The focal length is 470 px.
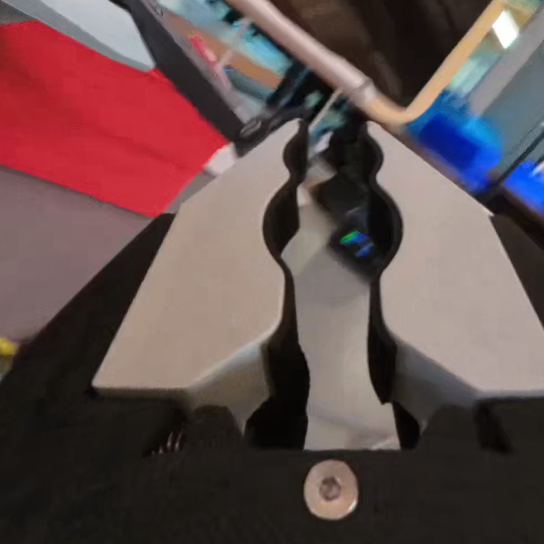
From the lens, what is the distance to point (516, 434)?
61mm

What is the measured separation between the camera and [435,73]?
50.1 centimetres

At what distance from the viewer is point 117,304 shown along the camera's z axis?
0.274 ft

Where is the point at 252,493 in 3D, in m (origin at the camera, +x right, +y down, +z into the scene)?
(-0.001, 0.022, 0.057)

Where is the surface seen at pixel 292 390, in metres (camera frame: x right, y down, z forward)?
(0.016, 0.068, 0.310)

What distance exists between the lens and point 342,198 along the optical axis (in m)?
0.714

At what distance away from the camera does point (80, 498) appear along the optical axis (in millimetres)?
60

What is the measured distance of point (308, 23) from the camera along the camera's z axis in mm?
501

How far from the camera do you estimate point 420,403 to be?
0.246 ft

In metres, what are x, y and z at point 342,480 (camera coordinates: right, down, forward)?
(0.009, 0.022, 0.058)

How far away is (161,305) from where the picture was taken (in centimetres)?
8.2

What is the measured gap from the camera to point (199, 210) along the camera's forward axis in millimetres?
99
